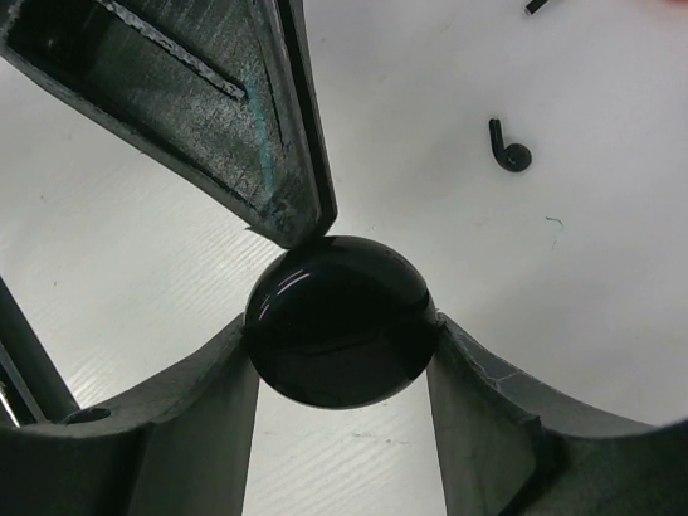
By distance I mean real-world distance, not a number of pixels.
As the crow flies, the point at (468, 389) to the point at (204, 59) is 9.2 centimetres.
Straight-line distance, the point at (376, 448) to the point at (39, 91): 32.0 centimetres.
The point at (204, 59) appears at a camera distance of 11.2 centimetres.
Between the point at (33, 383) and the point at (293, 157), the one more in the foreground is the point at (293, 157).
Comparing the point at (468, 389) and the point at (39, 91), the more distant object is the point at (39, 91).
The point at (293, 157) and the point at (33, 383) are 31.5 centimetres apart.
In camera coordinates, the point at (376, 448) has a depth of 27.8 centimetres.
